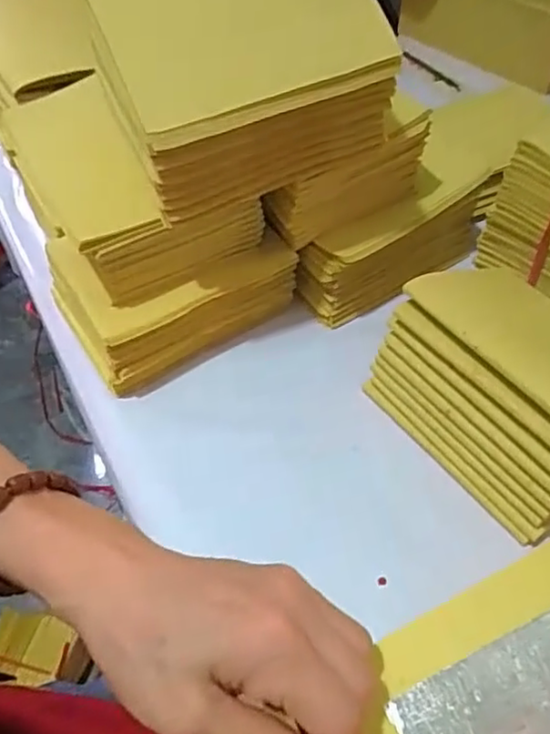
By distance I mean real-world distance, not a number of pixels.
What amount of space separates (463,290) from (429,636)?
24.7 centimetres

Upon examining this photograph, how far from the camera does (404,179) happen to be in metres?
0.49

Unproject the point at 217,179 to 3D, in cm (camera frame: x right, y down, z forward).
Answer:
(-3.5, -11.6, 39.3)

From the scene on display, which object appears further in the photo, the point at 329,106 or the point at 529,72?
the point at 529,72

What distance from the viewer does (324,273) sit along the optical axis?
1.626 feet

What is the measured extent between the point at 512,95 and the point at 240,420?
45.1cm

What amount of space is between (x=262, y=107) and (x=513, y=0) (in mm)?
533

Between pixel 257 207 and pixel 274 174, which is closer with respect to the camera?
pixel 274 174

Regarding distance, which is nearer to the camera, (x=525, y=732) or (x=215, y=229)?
(x=525, y=732)

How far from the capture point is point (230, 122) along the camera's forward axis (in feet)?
1.17

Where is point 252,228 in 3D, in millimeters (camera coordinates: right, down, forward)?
(-16, -104, 477)

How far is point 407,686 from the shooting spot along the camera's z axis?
272 millimetres

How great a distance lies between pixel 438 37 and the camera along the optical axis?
82.8 cm

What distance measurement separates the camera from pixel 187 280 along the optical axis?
475 mm

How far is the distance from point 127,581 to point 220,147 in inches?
9.62

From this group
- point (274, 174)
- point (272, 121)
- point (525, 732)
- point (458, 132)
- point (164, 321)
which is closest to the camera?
point (525, 732)

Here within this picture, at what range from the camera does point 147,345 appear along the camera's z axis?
46.4 cm

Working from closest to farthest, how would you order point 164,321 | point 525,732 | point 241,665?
point 241,665 < point 525,732 < point 164,321

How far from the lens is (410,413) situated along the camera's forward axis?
464mm

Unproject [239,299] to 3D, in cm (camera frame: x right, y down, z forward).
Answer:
(-2.7, -5.2, 48.9)

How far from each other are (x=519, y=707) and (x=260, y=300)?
1.082 feet

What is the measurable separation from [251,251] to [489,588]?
0.30 metres

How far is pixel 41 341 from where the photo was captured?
170.9cm
